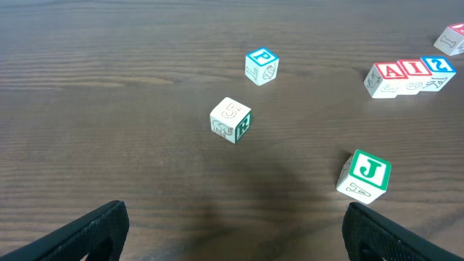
How far must the end effector travel sideways and vertically to aim directly at the block located at (262, 60)?
1: 1.3 inches left, then 1.0 inches down 2: 1.3 inches left, then 1.0 inches up 3: 1.3 inches right, then 1.0 inches up 4: 1.3 inches right, then 1.0 inches down
=> 3
Along the gripper's axis, how far is the block located at (262, 60) ahead of the jaws?
1: 8.5 inches 2: 4.2 inches
=> 1
